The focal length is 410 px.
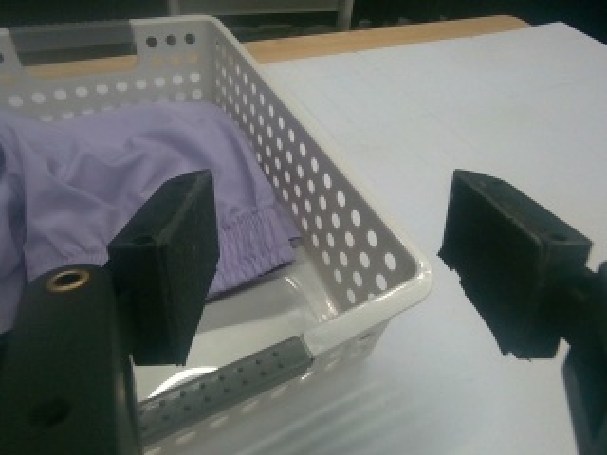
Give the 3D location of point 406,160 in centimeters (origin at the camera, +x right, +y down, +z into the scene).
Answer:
(9.2, -6.0, 36.3)

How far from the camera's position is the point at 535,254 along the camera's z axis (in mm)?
75

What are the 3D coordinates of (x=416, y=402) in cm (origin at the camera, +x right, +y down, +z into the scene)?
(6.0, 9.3, 21.6)

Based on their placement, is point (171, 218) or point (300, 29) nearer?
point (171, 218)

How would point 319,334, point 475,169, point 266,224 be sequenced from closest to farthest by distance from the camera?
point 319,334
point 266,224
point 475,169

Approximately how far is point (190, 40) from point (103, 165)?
16.2 centimetres

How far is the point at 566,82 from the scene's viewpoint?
1.696 feet

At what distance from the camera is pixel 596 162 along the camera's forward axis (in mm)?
395

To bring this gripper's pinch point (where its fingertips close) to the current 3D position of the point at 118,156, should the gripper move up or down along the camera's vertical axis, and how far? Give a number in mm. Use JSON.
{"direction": "up", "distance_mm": 36}

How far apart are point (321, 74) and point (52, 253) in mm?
349

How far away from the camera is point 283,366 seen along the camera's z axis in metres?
0.136

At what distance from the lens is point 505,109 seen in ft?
1.472

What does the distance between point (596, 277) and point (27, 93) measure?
359 mm

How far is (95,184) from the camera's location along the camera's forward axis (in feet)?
0.736

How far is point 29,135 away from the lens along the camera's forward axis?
0.757ft

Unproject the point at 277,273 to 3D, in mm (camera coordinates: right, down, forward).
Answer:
(-16, 29, 261)

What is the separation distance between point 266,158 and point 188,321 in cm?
22.1

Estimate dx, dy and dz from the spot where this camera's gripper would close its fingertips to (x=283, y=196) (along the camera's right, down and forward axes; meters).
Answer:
(-0.020, -0.017, 0.177)

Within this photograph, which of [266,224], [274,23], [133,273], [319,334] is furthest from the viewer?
[274,23]

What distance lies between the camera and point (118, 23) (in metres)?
0.303

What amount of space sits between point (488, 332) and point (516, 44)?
51.8 centimetres

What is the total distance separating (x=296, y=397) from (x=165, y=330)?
152 millimetres

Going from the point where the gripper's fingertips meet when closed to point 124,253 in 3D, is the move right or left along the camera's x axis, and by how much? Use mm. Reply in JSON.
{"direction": "left", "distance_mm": 39}

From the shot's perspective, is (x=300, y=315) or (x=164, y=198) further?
(x=300, y=315)

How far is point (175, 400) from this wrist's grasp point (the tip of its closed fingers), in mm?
76

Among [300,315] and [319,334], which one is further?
[300,315]

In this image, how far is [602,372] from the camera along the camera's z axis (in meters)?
0.062
